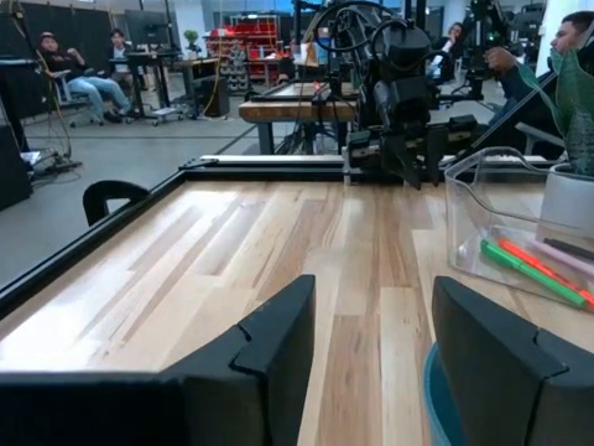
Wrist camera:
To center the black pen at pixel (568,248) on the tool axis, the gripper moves 24.5 cm right and 12.3 cm down.
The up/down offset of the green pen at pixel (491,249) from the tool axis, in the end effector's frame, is 12.7 cm down.
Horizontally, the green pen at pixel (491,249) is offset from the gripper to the right.
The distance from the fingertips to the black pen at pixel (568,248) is 42.5 cm.
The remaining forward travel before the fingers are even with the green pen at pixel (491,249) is 32.9 cm.
